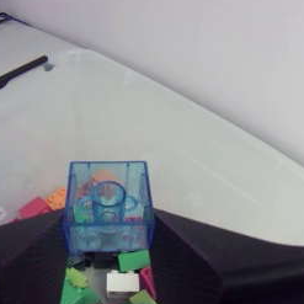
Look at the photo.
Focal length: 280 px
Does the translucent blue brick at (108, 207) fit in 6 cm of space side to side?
Yep
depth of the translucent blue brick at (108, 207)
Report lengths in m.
0.102 m
